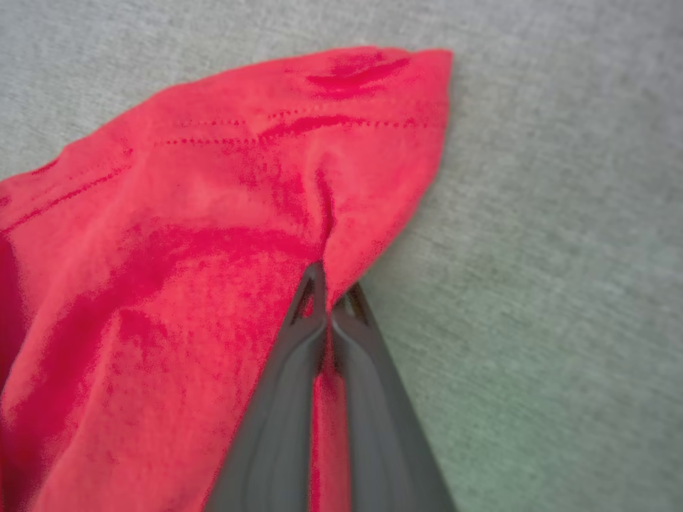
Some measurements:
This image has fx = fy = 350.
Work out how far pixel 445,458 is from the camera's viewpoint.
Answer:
~9.5 cm
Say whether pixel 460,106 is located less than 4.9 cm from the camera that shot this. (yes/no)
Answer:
no
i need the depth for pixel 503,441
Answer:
~9.2 cm
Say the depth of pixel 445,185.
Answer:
~8.9 cm
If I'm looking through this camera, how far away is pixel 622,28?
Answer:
~7.9 cm
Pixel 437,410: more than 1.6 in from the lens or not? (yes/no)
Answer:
yes
